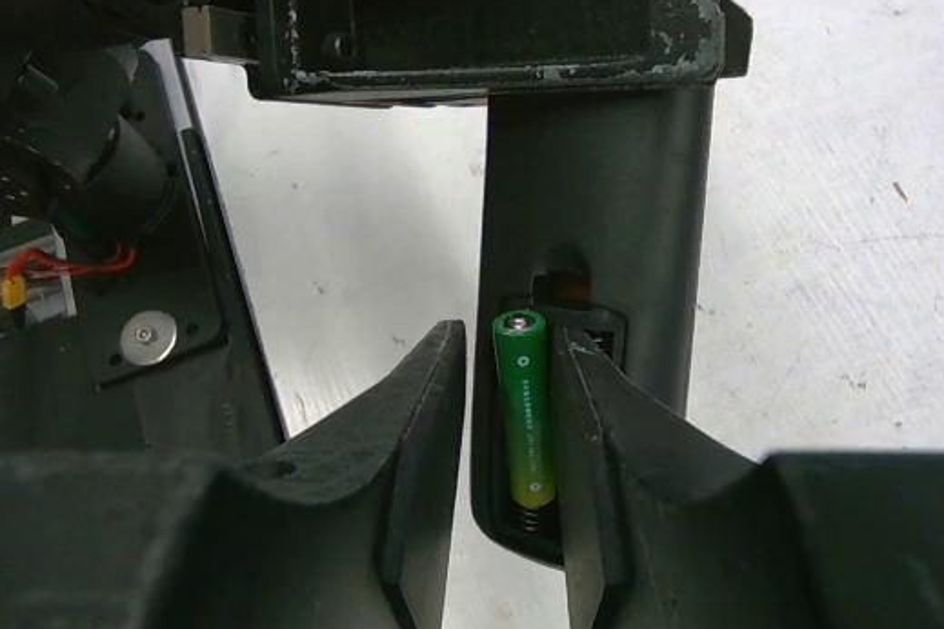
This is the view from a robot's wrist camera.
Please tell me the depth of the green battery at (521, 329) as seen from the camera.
approximately 13.8 cm
